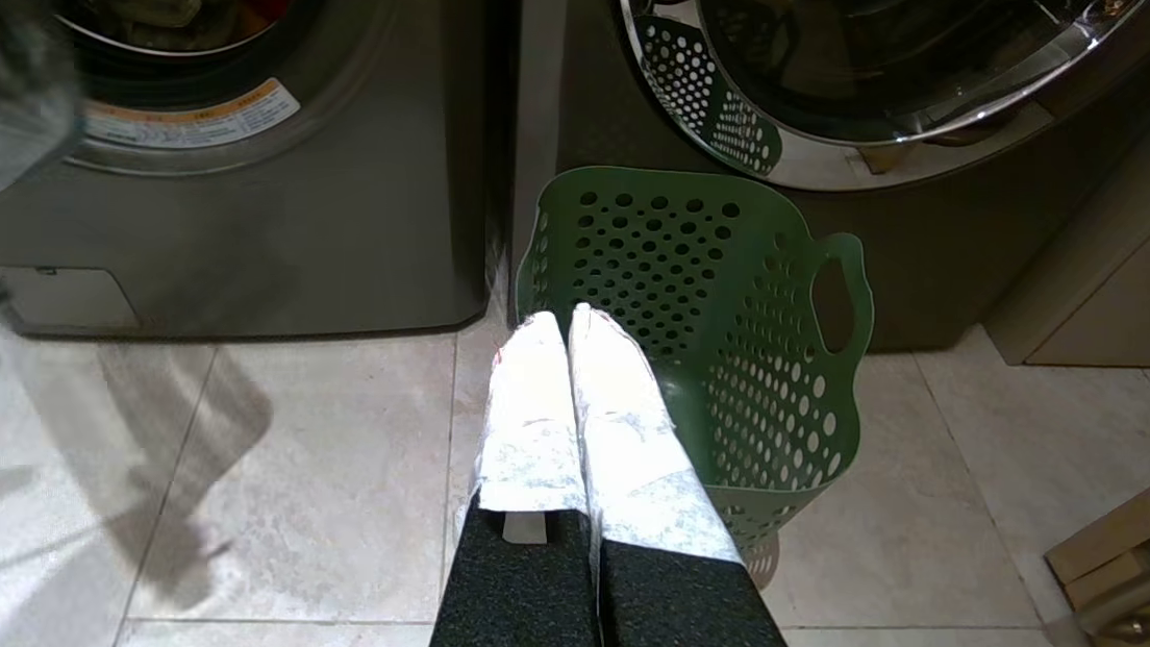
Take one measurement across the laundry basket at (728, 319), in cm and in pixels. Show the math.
Real size ~ 39.0 cm
Endpoints: (583, 168), (856, 452)
Size in the image = sqrt((856 - 583)**2 + (452 - 168)**2) = 394 px
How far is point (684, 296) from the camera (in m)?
0.836
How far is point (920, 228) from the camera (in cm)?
78.7
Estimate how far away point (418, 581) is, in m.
0.742
